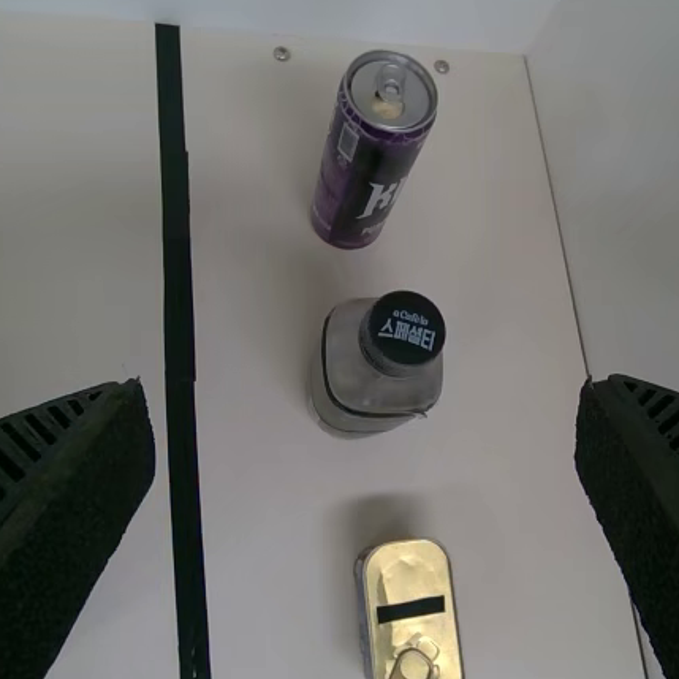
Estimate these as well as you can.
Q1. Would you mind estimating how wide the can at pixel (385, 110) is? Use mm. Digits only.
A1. 57

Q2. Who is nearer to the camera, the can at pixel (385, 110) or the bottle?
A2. bottle

